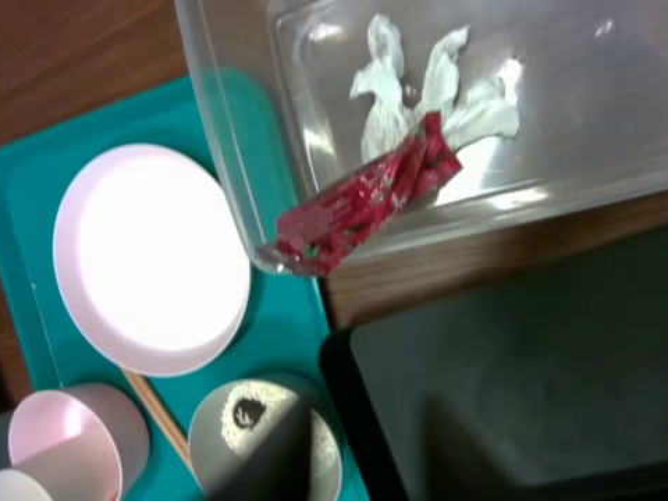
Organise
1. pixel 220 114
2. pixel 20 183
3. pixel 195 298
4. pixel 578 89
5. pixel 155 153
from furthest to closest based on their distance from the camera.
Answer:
pixel 20 183
pixel 195 298
pixel 155 153
pixel 578 89
pixel 220 114

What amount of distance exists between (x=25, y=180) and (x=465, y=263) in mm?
396

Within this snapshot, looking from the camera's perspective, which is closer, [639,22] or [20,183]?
[639,22]

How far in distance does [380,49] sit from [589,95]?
13.6cm

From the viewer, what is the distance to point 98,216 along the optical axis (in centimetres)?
39.6

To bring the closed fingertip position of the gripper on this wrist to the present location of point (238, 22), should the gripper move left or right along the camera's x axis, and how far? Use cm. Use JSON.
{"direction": "left", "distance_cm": 6.5}

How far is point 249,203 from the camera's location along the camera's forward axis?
0.249 meters

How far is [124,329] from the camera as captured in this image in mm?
403

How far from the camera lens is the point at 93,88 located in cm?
39.4

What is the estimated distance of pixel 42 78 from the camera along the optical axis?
0.411 meters

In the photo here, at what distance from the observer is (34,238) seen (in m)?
0.434

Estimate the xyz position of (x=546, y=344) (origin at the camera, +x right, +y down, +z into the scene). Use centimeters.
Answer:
(14.4, 6.4, 29.5)

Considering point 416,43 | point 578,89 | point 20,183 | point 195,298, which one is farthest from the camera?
point 20,183

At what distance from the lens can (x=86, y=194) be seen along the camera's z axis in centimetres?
38.7

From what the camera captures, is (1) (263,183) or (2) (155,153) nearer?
(1) (263,183)

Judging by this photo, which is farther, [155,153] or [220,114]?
[155,153]

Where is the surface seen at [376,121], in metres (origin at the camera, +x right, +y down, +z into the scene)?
(0.026, -0.079, 0.275)

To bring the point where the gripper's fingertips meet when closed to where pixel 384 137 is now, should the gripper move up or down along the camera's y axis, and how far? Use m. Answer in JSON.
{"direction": "up", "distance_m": 0.104}

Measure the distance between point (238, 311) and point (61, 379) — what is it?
8.55 inches

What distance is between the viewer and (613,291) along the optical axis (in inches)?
10.90

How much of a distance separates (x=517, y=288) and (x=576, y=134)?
10.6 centimetres

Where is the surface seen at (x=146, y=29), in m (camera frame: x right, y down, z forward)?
(-0.149, -0.177, 0.370)

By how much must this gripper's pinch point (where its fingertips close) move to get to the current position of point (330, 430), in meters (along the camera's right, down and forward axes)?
(-0.009, 0.098, 0.237)

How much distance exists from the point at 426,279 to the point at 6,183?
0.392 m

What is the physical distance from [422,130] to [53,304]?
380mm

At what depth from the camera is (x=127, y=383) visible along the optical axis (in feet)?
1.379

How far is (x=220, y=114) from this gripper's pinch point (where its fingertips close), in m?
0.198
